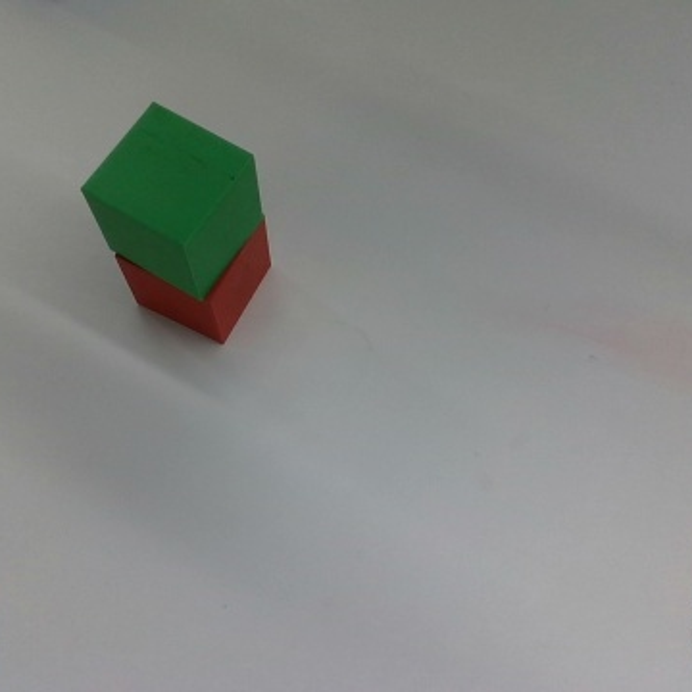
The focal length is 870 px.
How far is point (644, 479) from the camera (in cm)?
40.1
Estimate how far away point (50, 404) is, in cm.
41.8
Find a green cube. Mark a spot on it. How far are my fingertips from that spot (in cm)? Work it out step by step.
Where the fingertips would meet: pixel (366, 575), depth ~ 11.9 cm
Green cube: pixel (170, 191), depth ~ 33.7 cm
Forward = object depth - fingertip depth = 33.7 - 11.9 = 21.8 cm
Right of the fingertips ~ -6.4 cm
Down from the fingertips ~ -9.1 cm
Distance = sqrt(forward**2 + right**2 + down**2) = sqrt(21.8**2 + (-6.4)**2 + (-9.1)**2) = 24.5 cm
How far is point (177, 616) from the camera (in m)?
0.383
